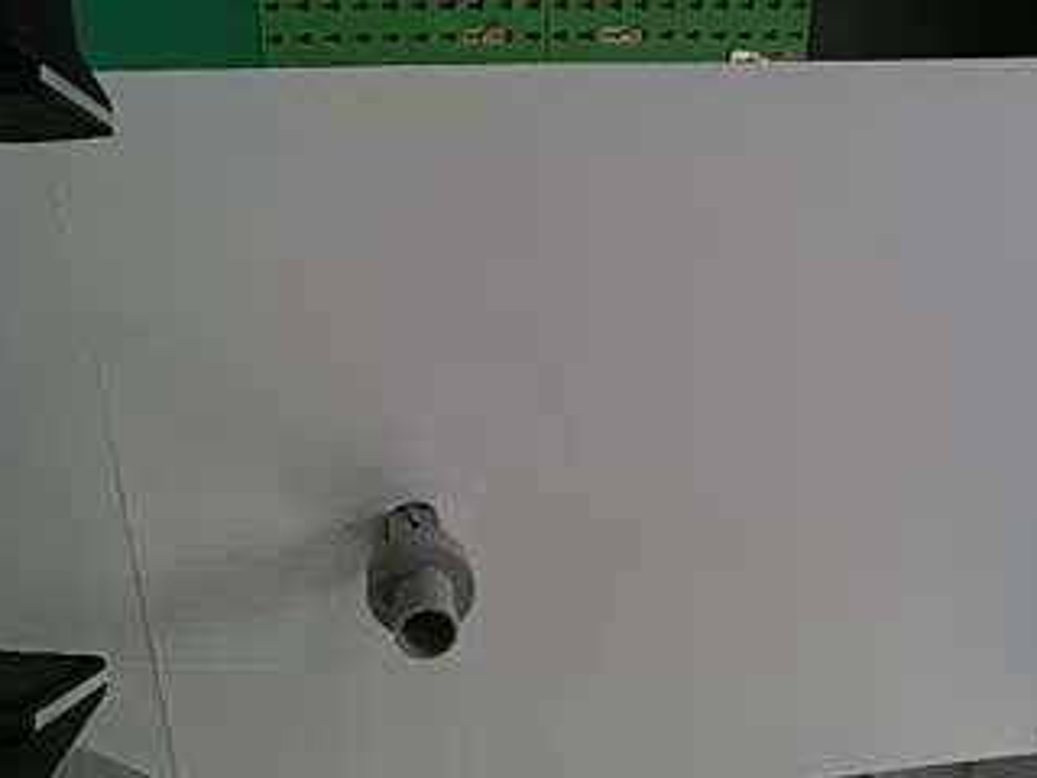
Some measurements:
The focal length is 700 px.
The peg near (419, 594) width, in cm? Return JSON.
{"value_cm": 6.5}
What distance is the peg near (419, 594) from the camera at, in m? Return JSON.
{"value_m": 0.390}
